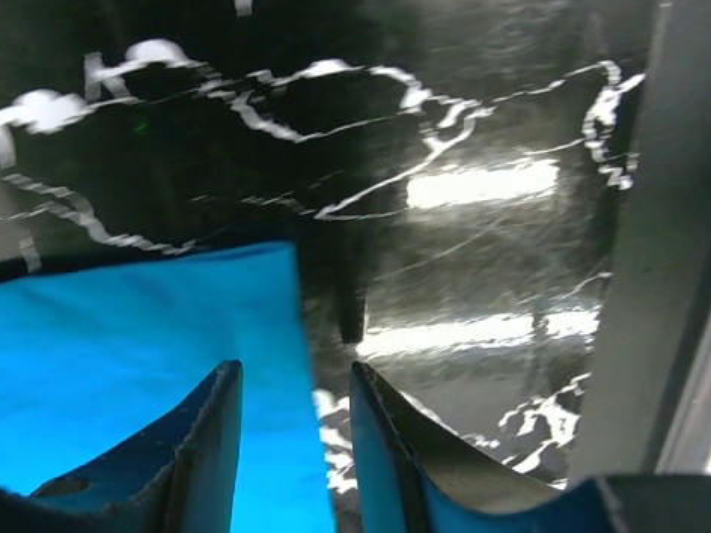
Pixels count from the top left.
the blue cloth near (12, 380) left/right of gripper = left
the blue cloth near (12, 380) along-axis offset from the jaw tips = 7 millimeters
